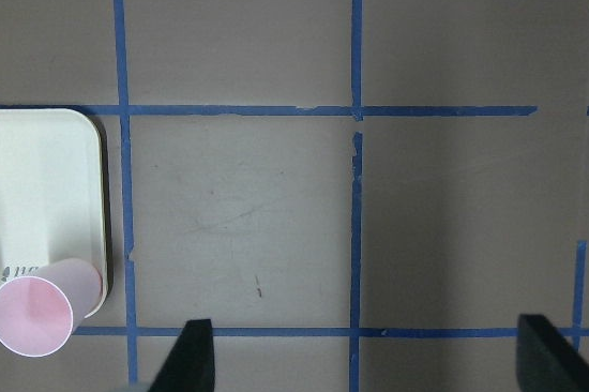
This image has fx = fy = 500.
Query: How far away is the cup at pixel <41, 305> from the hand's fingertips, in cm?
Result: My estimate: 44.1 centimetres.
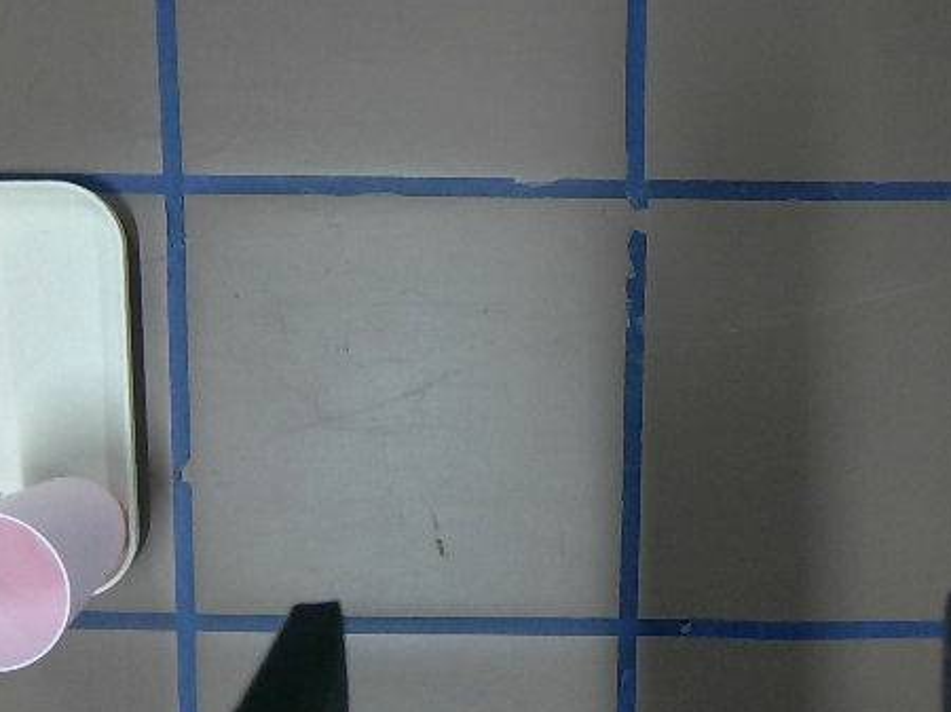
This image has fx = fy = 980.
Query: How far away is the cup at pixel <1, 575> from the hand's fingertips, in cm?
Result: My estimate: 43.8 centimetres.
